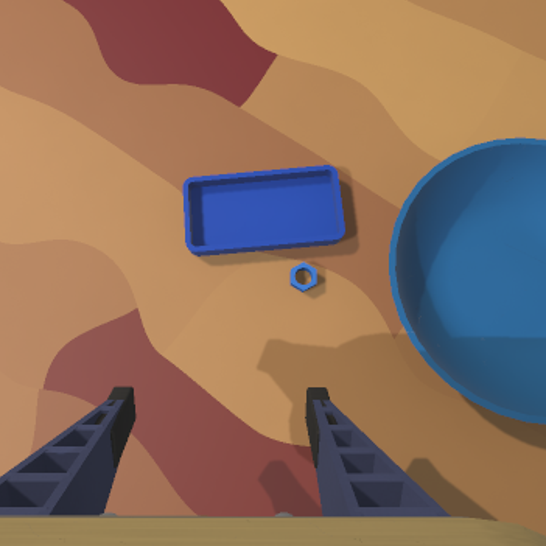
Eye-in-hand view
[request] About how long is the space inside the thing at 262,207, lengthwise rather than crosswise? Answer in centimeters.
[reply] Roughly 7.6cm
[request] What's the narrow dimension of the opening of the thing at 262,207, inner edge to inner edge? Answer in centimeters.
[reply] Roughly 3.5cm
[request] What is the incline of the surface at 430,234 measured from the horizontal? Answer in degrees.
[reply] Roughly 37 deg
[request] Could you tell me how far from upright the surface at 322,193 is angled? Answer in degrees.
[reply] Roughly 89 deg
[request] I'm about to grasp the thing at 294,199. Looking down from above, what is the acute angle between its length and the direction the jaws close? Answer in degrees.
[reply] Roughly 5 deg
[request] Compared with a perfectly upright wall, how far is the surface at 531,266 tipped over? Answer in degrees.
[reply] Roughly 90 deg
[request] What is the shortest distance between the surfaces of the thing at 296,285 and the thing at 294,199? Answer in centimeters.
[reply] Roughly 0.9cm
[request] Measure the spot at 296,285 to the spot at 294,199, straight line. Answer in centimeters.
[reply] Roughly 4.7cm
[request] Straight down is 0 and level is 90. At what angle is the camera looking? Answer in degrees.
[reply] Roughly 11 deg
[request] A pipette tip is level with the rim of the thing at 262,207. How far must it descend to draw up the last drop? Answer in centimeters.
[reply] Roughly 0.8cm
